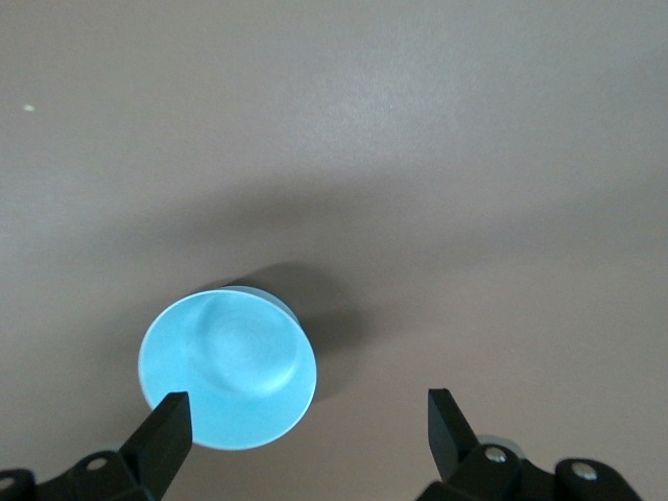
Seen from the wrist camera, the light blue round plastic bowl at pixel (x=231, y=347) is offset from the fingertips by 7.2 cm to the left.
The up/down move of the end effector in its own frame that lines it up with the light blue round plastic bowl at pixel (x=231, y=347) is 3.4 cm down.
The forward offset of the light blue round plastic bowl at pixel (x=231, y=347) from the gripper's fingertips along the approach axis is 15.5 cm.
